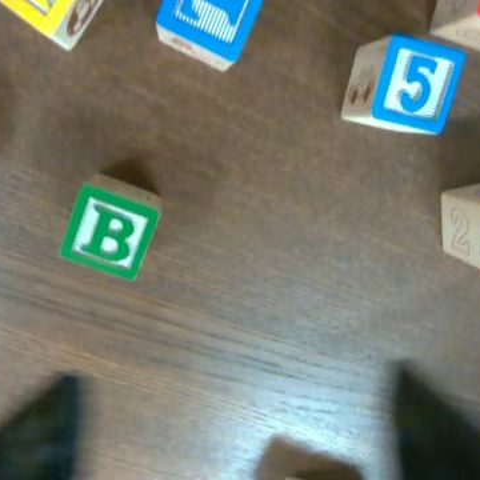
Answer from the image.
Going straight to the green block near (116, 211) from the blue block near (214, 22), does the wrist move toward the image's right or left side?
left
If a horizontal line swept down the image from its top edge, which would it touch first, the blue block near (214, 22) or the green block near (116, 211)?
the blue block
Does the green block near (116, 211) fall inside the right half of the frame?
no
